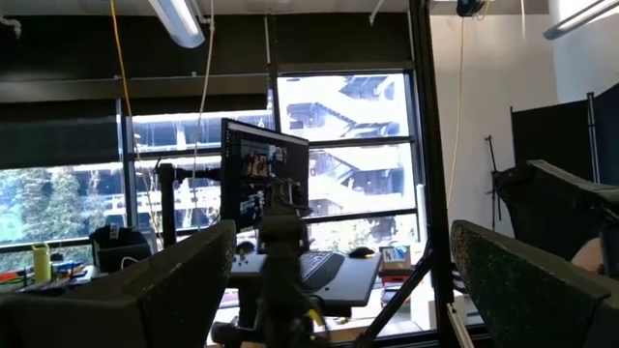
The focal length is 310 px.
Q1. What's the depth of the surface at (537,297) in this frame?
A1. 70 mm

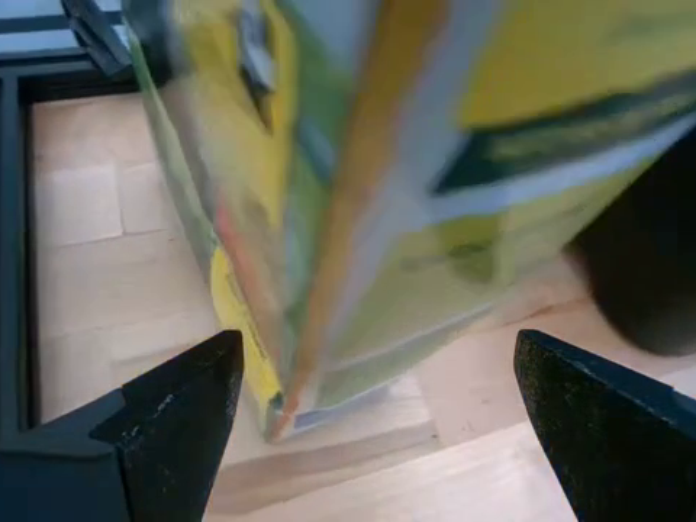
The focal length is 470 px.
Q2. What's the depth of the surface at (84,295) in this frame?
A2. 222 mm

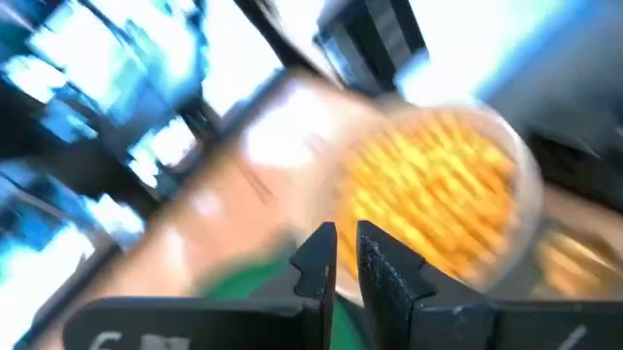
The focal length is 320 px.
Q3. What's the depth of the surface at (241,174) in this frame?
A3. 439 mm

